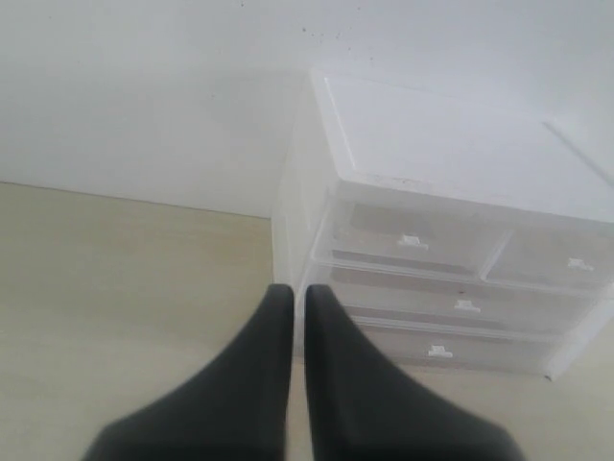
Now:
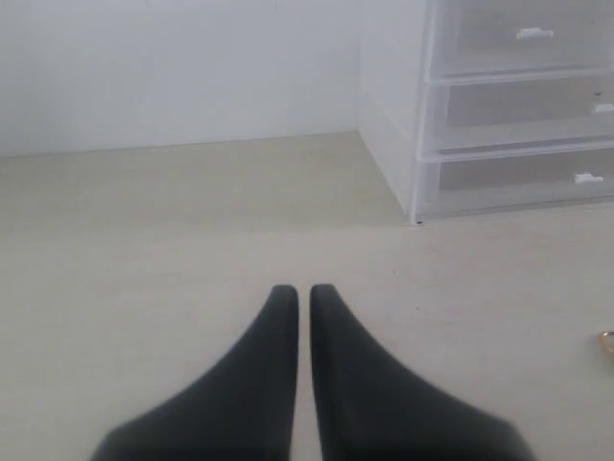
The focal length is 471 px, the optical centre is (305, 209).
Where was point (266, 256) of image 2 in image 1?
[130, 380]
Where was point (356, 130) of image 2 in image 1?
[270, 221]
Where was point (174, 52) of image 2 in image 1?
[99, 120]
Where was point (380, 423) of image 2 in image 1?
on the gripper
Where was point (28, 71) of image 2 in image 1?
out of view
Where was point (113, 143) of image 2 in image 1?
[20, 187]
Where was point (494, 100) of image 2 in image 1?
[370, 282]
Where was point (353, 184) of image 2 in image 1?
[244, 296]
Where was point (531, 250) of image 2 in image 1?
hidden
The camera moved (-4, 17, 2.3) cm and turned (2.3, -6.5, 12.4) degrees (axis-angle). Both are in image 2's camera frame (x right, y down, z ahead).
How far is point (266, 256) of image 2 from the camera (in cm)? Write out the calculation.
Same point in image 1: (130, 380)
Lens distortion: small
With the camera's turn undone = (130, 380) rotated by (-2.3, 6.5, -12.4) degrees = (227, 424)
Shift in y = 424 - 256 = 168 px
Pixels from centre = 424 - 209 = 215 px
Depth = (focal length * move down - pixels from centre * move ahead) / shift = (471 * 17 - 215 * 2.3) / 168 = (8007 - 494.5) / 168 = 7512.5 / 168 = 44.7 cm
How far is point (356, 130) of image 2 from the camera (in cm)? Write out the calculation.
Same point in image 1: (270, 221)
Lens distortion: small
With the camera's turn undone = (270, 221) rotated by (-2.3, 6.5, -12.4) degrees = (329, 241)
Shift in y = 241 - 130 = 111 px
Pixels from centre = 241 - 209 = 32 px
Depth = (focal length * move down - pixels from centre * move ahead) / shift = (471 * 17 - 32 * 2.3) / 111 = (8007 - 73.6) / 111 = 7933.4 / 111 = 71.5 cm
